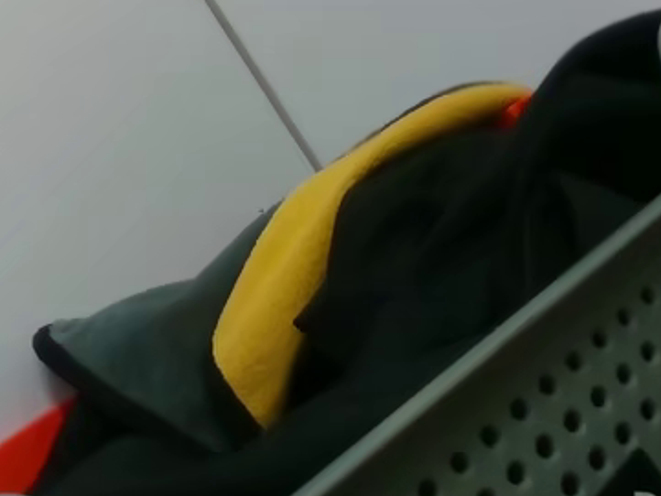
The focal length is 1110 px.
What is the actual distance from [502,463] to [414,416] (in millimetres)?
23

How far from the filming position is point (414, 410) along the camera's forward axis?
0.223 meters

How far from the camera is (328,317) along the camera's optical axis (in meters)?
0.358

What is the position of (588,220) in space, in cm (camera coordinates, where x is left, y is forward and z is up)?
(-6.1, 27.4, 0.6)

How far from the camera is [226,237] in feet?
1.625

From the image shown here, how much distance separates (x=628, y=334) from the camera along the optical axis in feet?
0.830

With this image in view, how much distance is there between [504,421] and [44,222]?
0.270 meters

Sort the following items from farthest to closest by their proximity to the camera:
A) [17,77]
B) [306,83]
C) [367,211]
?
[306,83]
[17,77]
[367,211]

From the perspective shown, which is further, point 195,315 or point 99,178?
point 99,178

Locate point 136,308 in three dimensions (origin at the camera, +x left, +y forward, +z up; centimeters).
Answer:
(7.3, 41.3, -2.3)

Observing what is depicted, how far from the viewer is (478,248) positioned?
31.1cm

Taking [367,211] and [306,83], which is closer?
[367,211]

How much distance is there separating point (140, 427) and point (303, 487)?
0.615 ft

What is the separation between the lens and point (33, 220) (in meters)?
0.448

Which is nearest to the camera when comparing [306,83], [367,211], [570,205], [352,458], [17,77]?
[352,458]

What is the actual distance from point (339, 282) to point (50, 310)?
0.141 meters

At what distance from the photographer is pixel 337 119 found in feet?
1.805

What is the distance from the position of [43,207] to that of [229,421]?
0.442ft

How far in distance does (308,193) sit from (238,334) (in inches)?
2.40

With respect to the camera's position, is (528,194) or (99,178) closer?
(528,194)

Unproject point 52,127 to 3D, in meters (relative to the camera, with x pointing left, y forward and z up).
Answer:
(0.117, 0.465, 0.051)

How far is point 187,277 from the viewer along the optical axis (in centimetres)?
47.9

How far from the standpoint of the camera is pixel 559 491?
0.775 feet
